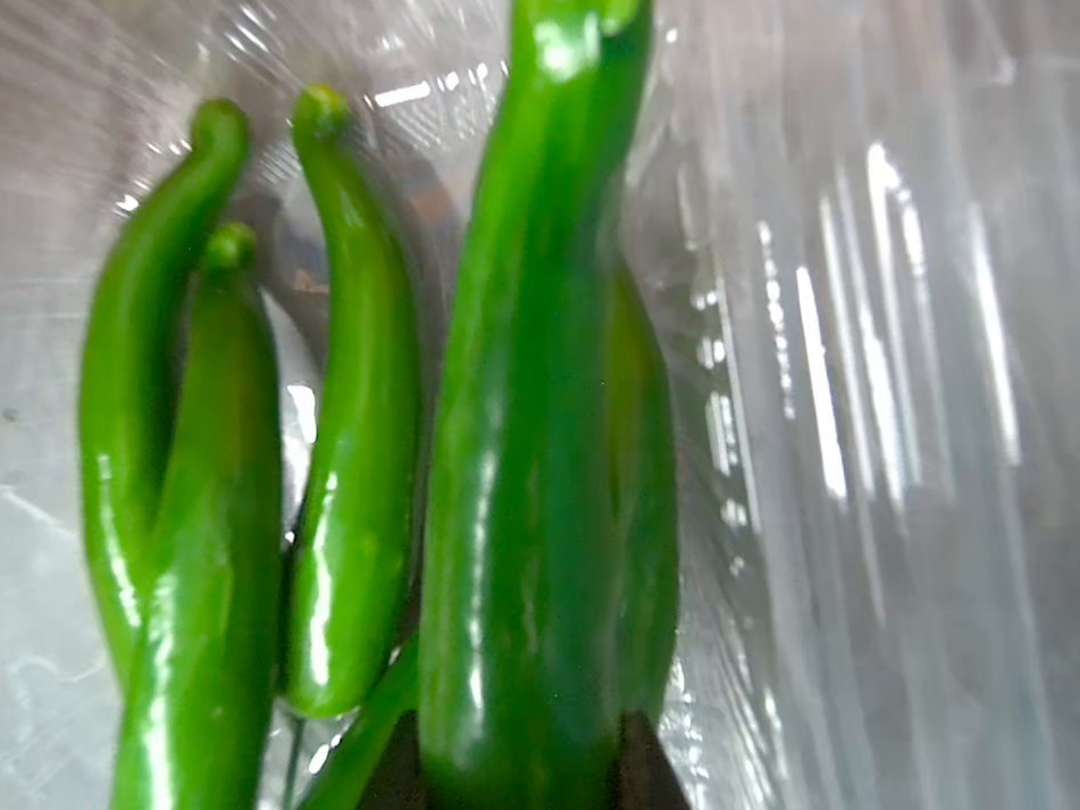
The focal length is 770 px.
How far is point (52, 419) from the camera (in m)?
0.158
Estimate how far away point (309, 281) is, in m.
0.147
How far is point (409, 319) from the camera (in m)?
0.134
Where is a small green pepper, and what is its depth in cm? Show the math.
Location: (201, 671)
Opposite edges: (157, 574), (279, 593)
Apparent size = √((279 − 157)² + (593 − 574)²) = 123 px
Real size ≈ 1.9 cm
Distance from the camera = focal length × real size / apparent size = 770 × 1.9 / 123 = 11.9 cm
